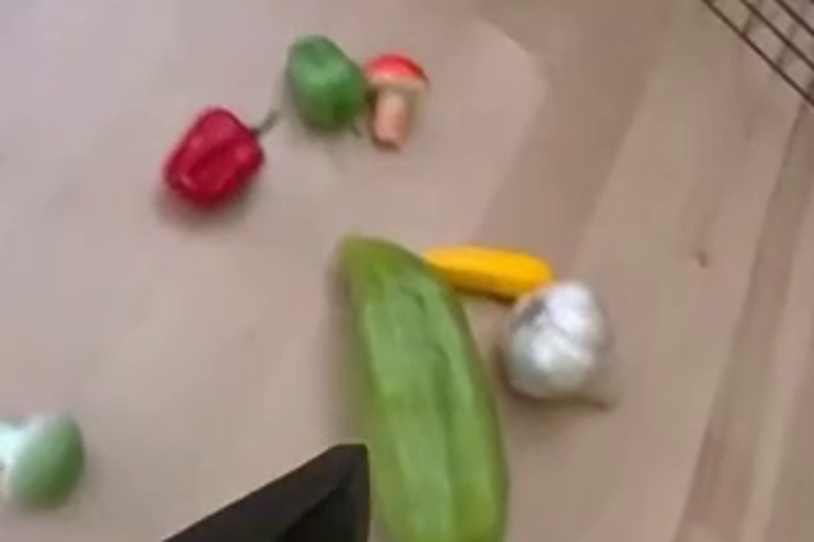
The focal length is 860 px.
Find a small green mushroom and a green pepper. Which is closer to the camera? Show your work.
Small green mushroom: pixel (35, 448), depth ~ 25.7 cm
Green pepper: pixel (323, 75), depth ~ 33.6 cm
Comparison: 25.7 < 33.6
Answer: small green mushroom
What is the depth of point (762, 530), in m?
0.410
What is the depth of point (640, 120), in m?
0.447
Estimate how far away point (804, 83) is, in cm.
52.5
